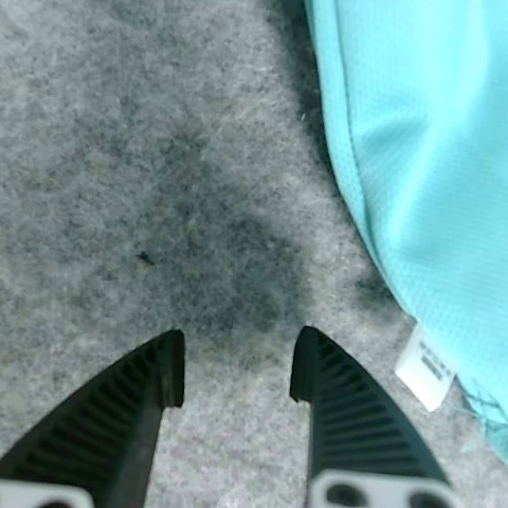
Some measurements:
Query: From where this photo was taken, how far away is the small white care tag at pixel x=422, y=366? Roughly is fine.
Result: roughly 0.14 m
